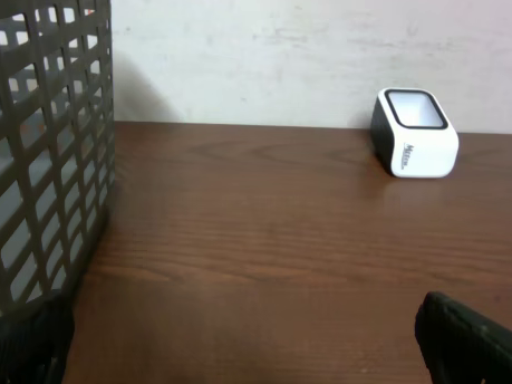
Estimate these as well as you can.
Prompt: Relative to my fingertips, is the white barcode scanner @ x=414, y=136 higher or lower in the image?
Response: Higher.

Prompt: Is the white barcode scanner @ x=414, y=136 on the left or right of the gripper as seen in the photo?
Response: Right.

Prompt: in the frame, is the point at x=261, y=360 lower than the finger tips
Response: Yep.

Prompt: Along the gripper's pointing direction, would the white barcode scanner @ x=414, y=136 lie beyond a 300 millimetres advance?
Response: Yep.

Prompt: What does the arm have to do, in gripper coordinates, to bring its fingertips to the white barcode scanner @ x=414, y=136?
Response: 221 millimetres to the right / 78 millimetres down / 376 millimetres forward.

